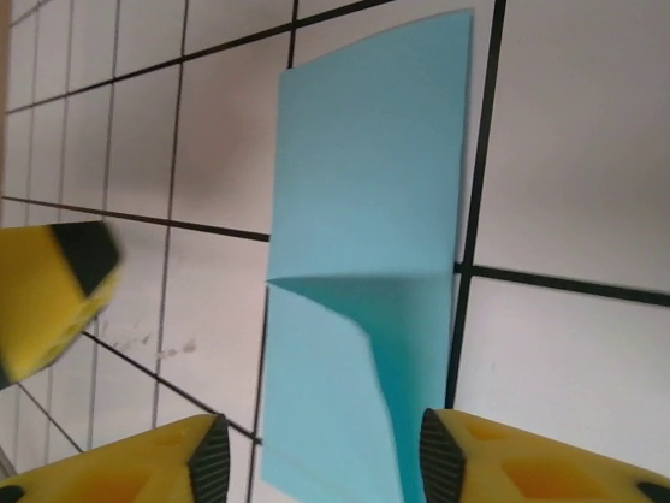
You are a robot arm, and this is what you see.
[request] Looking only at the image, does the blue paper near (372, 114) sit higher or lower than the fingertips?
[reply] higher
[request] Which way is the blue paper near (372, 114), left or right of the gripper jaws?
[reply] right
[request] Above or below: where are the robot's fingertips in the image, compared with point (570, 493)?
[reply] above
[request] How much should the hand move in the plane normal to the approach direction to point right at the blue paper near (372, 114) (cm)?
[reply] right by 2.0 / up by 4.0
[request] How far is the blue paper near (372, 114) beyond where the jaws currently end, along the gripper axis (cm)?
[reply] 12.7
